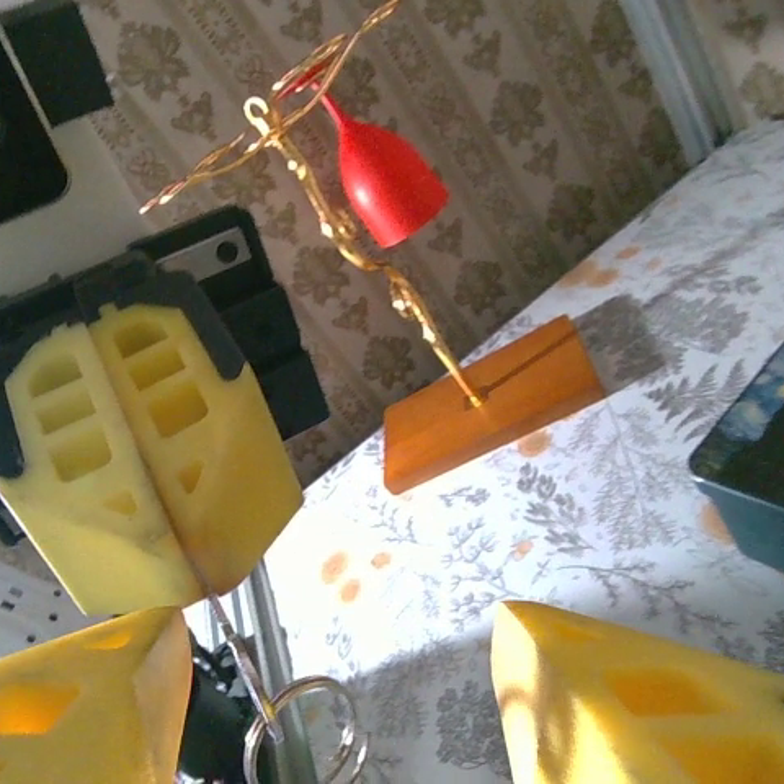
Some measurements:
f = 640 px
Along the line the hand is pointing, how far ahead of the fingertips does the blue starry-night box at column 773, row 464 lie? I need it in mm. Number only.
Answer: 195
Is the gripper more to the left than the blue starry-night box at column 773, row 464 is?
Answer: yep
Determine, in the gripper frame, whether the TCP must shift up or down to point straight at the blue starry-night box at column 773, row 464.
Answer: down
